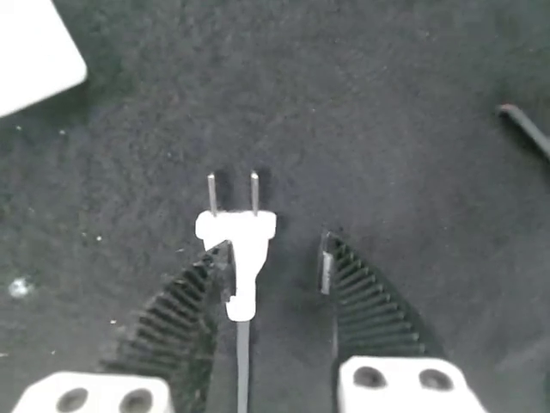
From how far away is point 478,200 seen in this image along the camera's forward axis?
13.0 cm

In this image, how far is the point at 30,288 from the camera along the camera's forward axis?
5.15 inches

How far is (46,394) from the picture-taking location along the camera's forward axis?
70mm

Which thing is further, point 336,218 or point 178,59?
point 336,218

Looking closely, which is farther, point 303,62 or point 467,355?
point 467,355

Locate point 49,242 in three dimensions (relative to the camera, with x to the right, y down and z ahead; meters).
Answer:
(-0.070, 0.013, 0.125)

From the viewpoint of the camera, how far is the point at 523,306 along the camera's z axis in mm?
150

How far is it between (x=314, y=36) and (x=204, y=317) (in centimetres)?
7.9

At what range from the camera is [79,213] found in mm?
122

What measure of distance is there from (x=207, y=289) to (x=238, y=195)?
33 millimetres

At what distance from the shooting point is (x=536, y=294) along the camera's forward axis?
0.486 feet

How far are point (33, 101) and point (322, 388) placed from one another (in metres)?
0.14

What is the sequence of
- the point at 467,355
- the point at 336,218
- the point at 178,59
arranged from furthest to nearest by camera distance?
the point at 467,355 → the point at 336,218 → the point at 178,59

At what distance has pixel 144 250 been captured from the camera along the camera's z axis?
0.422 ft

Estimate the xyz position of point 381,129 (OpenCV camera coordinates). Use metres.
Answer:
(0.034, -0.022, 0.118)

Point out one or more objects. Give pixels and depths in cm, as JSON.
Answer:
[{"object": "white block", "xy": [35, 52], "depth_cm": 10.3}, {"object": "plug", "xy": [236, 230], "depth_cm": 12.3}]

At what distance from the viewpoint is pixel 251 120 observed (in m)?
0.12

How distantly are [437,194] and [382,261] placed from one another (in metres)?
0.03
